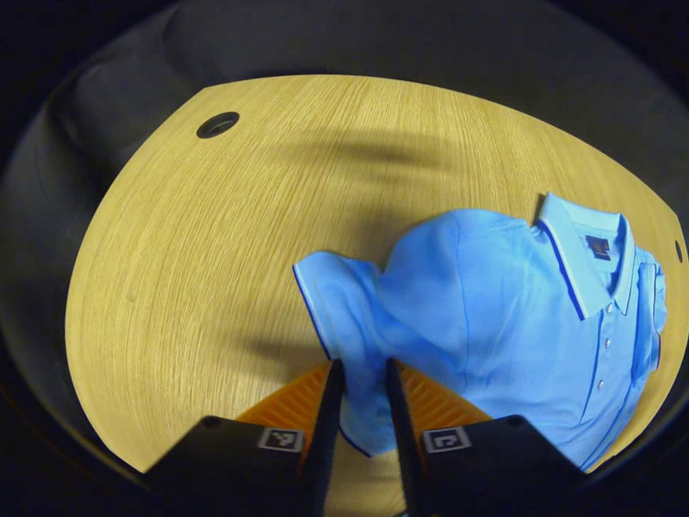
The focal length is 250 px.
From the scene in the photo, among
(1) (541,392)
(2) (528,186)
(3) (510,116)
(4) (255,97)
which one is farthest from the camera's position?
(4) (255,97)

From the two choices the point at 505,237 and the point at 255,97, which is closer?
the point at 505,237

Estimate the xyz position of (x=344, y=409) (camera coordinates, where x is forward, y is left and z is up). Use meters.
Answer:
(0.127, 0.002, -0.106)

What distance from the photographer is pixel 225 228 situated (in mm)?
183

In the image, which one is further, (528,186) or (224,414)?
(528,186)

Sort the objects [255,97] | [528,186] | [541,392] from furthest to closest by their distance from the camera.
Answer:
[255,97] > [528,186] > [541,392]

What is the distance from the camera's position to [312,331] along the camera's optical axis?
153 mm

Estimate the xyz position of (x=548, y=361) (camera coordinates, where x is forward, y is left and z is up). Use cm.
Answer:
(12.3, -15.1, -8.9)

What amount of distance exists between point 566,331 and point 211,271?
28.4 cm

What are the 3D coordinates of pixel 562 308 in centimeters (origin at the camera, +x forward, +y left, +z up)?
(13.5, -17.1, -4.5)

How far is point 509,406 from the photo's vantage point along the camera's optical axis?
115 mm

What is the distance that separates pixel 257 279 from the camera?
0.166 meters

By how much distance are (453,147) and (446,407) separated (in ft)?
0.768

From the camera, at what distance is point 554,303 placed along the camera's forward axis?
0.451 feet

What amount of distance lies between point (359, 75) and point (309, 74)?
0.076 meters

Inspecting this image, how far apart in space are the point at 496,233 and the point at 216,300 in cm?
21.1

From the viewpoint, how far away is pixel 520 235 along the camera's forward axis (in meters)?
0.152

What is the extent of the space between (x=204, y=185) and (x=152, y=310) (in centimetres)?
13.8

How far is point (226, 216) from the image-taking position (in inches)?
7.36

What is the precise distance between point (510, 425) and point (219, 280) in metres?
0.196

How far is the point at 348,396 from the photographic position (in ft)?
0.425

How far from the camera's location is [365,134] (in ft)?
0.680

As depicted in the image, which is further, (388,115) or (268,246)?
(388,115)
